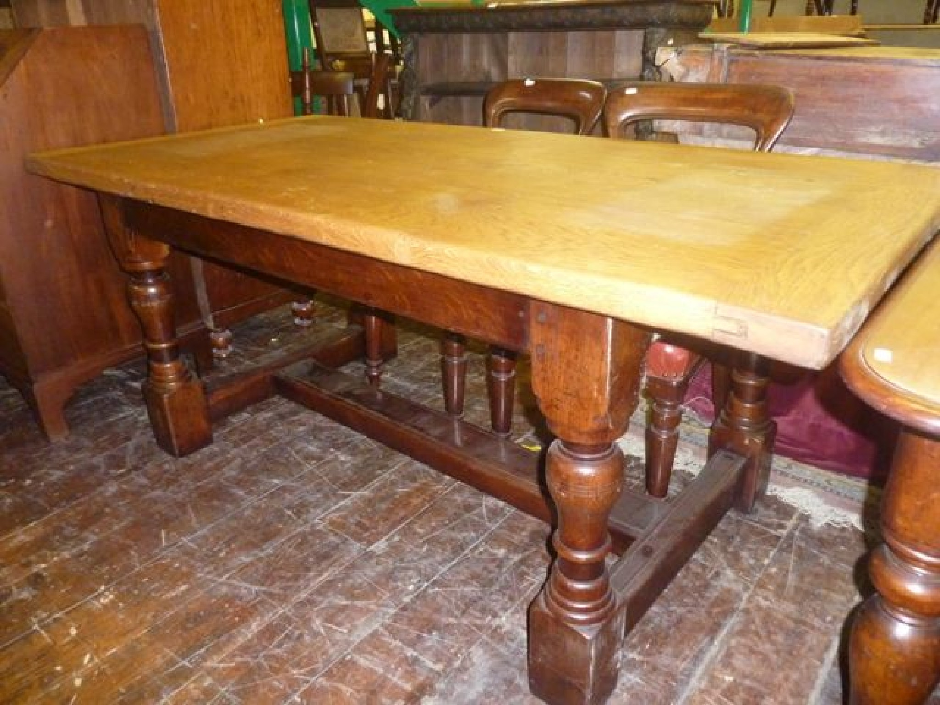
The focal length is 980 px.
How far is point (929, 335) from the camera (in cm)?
133.3
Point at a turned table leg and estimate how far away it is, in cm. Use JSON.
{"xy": [159, 339], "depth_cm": 232.8}
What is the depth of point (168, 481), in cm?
234.8
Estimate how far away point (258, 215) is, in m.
1.645
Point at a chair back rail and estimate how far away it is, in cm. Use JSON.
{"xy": [701, 107], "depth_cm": 216.0}
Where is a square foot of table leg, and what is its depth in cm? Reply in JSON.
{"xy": [180, 418], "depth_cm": 240.4}
